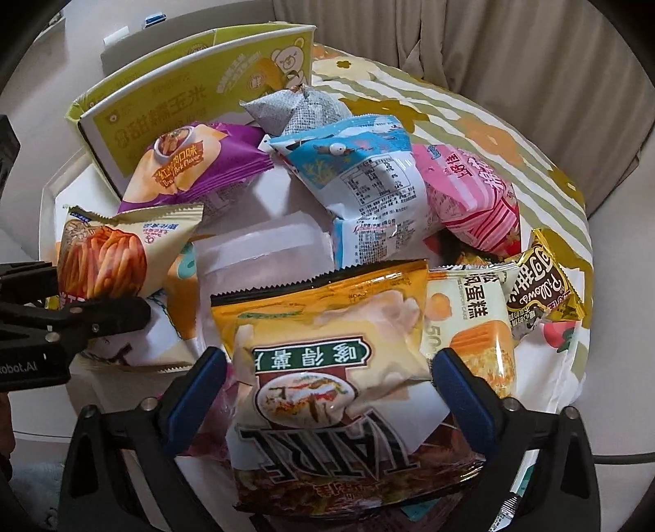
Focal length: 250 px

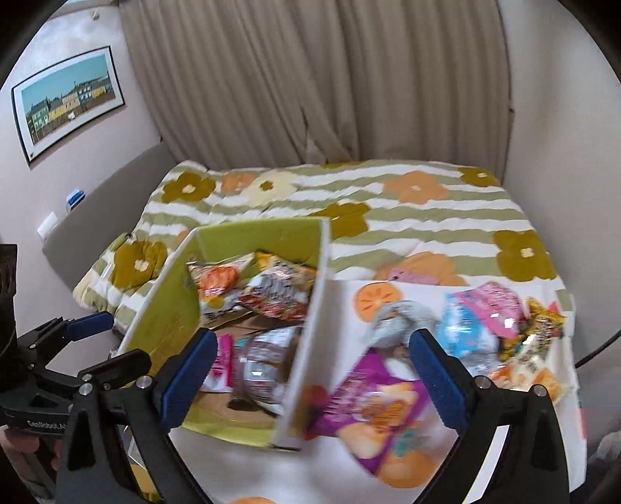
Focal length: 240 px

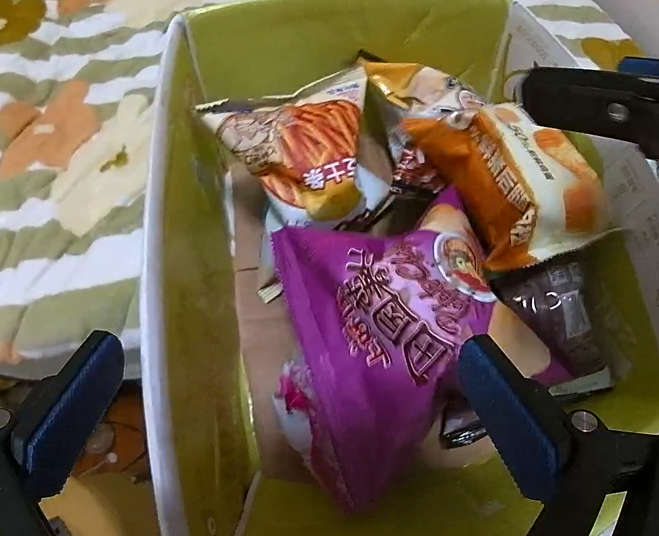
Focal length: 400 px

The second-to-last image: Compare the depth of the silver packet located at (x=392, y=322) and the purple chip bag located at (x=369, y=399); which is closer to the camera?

The purple chip bag.

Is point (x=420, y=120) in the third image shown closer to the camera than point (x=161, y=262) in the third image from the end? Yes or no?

No.

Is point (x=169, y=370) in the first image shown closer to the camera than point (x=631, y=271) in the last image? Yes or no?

Yes.

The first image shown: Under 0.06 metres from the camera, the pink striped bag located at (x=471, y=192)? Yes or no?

No.

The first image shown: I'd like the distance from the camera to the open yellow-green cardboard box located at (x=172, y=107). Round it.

0.16 metres.

